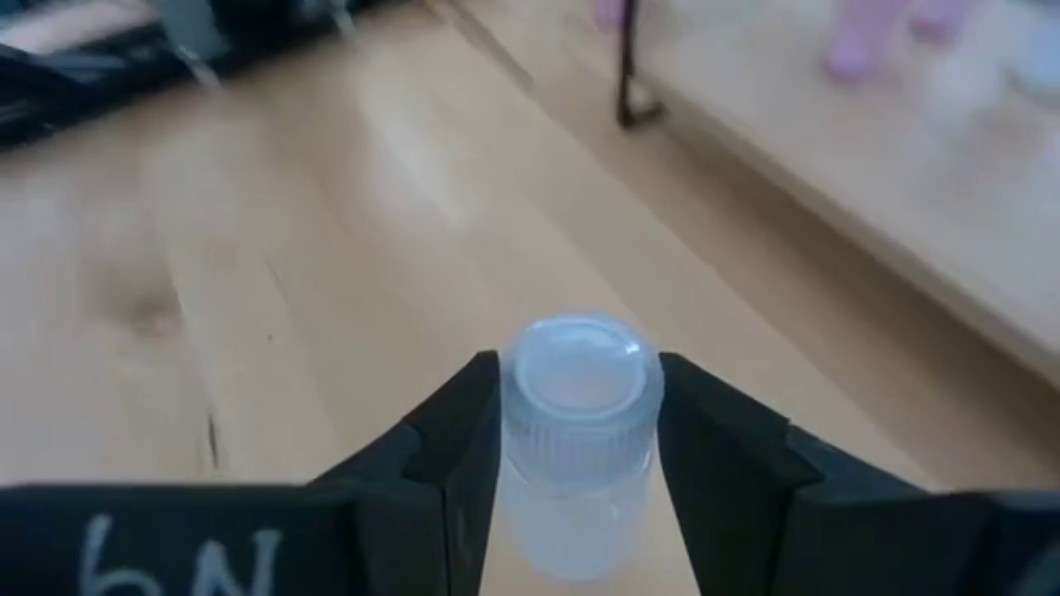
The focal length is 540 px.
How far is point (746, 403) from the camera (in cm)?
8.3
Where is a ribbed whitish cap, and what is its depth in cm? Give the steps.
Location: (583, 371)
Edges: (582, 315), (582, 484)
Span in pixels = 484 - 315 = 169 px
Real span ≈ 3.5 cm
Distance = focal length * real span / span in pixels = 540 * 3.5 / 169 = 11.2 cm
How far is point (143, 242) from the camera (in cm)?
31.1
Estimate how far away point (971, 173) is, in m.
0.226
